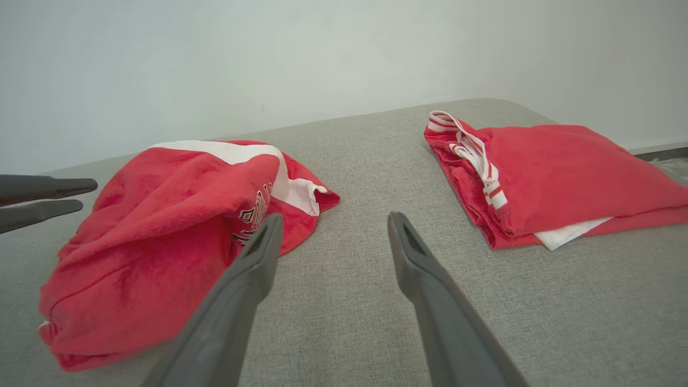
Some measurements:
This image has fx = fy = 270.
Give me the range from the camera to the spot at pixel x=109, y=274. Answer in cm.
14.0 cm
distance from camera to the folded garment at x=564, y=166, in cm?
23.0 cm
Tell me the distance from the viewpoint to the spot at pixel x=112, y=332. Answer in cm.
14.0 cm
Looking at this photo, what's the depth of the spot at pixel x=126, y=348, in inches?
5.7 in
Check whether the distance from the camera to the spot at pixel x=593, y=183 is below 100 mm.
Nope
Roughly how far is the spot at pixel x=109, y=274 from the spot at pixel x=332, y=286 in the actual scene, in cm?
13.5 cm
